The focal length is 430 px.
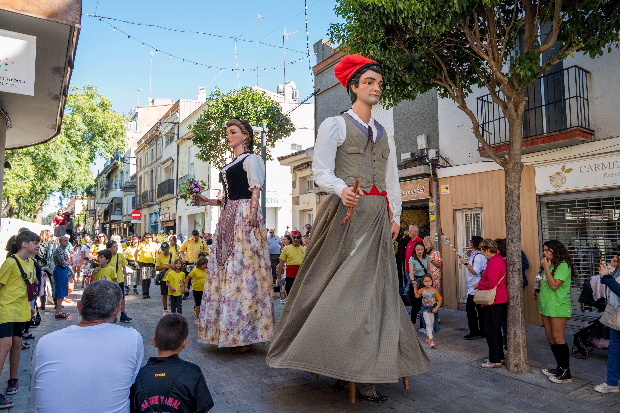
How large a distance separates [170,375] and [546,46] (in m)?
5.10

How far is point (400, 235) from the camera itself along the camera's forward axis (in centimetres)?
1098

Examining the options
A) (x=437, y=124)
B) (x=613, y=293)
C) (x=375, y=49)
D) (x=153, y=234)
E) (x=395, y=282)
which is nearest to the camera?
(x=395, y=282)

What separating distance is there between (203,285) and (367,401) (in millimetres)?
3818

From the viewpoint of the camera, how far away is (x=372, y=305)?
312cm

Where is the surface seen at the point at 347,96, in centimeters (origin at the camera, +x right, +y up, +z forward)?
(120, 348, 1368)

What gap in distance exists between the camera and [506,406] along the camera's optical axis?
3525 mm

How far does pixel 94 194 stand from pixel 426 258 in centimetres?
5449

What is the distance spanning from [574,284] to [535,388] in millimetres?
3984

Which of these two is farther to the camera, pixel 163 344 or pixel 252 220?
pixel 252 220

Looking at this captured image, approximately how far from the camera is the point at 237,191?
498 centimetres

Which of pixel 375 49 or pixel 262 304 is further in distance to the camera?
pixel 375 49

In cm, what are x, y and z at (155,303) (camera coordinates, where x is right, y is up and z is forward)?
(-355, -222, 989)

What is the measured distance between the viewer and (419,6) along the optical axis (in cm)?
517

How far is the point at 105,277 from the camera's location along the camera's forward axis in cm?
714

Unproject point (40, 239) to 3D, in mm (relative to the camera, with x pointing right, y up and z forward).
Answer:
(-2912, -360, 4664)

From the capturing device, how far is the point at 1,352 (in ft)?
11.9

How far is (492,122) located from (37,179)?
1903 cm

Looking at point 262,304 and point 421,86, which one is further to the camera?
point 421,86

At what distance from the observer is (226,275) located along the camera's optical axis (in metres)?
4.74

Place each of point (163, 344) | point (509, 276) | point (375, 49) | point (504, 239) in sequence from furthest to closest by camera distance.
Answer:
point (504, 239)
point (375, 49)
point (509, 276)
point (163, 344)

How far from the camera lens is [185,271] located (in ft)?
30.1

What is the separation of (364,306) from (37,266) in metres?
4.50
